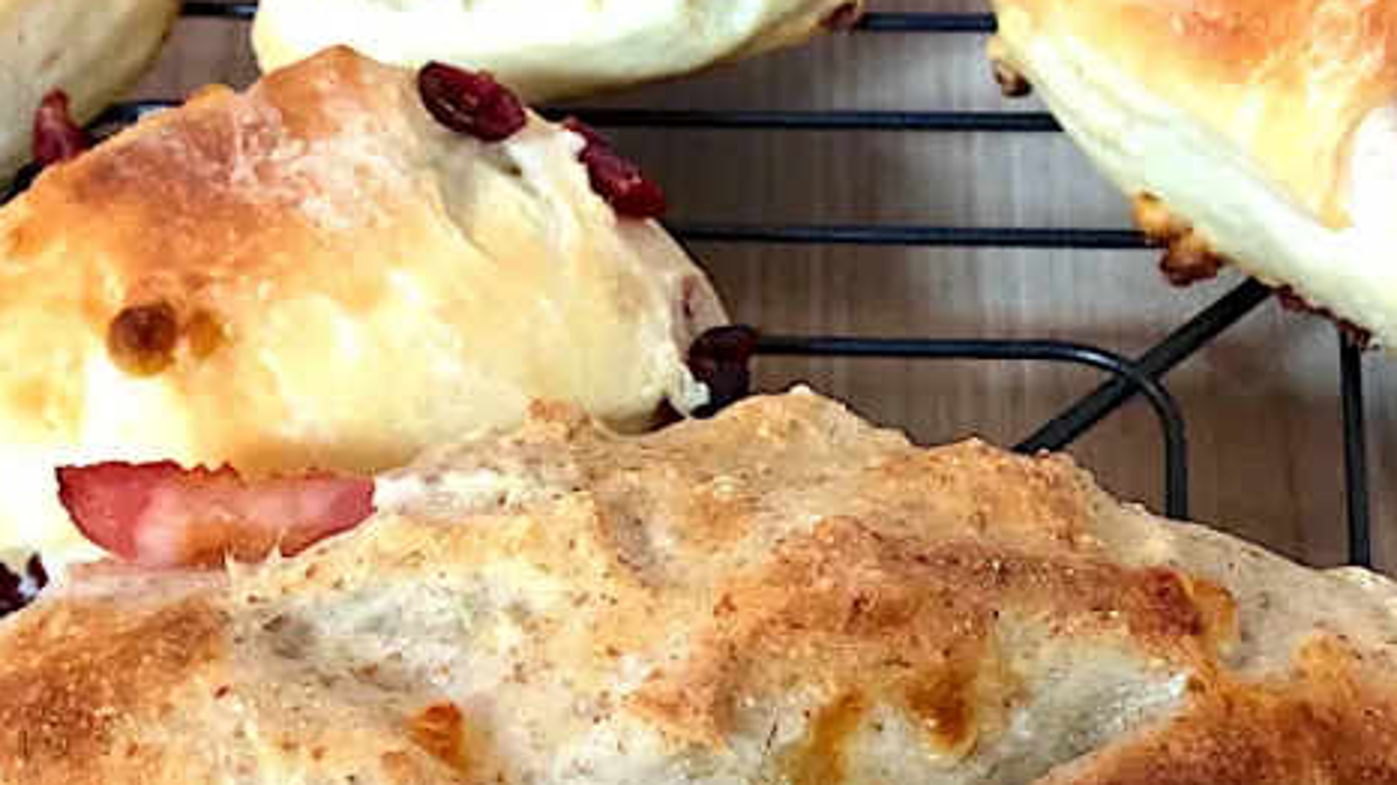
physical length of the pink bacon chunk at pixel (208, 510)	27 mm
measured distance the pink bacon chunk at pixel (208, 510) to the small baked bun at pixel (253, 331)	28 mm
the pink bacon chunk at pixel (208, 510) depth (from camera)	241 mm
